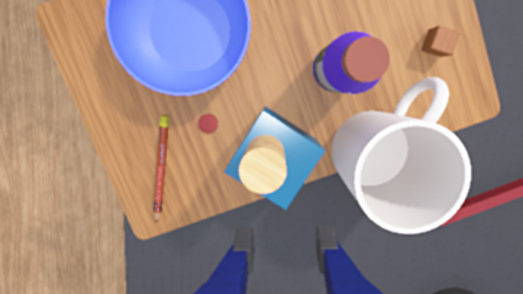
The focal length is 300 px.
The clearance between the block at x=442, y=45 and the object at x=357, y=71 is 6 cm.
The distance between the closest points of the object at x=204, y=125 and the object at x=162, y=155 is 3 cm.
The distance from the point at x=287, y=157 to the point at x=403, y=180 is 13 cm.
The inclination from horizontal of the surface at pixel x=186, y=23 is 0°.
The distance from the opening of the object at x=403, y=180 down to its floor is 10 cm.
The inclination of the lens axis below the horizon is 78°.
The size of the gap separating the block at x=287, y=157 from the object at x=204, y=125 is 3 cm.
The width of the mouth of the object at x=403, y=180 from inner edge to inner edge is 8 cm.
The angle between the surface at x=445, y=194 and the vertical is 0°.
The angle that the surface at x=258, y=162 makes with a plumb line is 90°.
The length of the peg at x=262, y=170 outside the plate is 6 cm.
